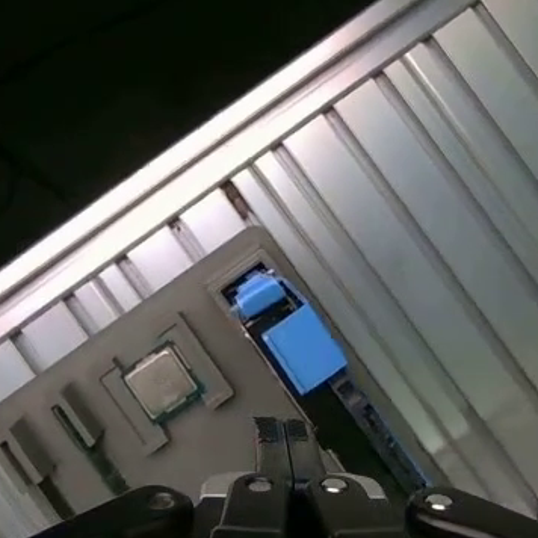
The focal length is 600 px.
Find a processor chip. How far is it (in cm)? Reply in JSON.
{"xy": [160, 380], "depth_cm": 34.7}
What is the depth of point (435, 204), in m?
0.378
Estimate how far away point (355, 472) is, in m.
0.216
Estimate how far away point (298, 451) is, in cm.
13.5
